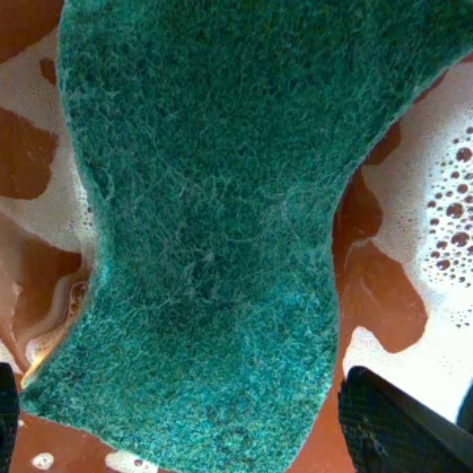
I want to know how far the green sponge seen at (202, 225) is from the camera.
I'd say 82 mm.
For pointing straight at the green sponge seen at (202, 225), is the needed shift up or down in the camera frame?
Nudge it up.
How far left or right of the fingertips is the green sponge seen at (202, 225)?
Close to 5 mm to the right.
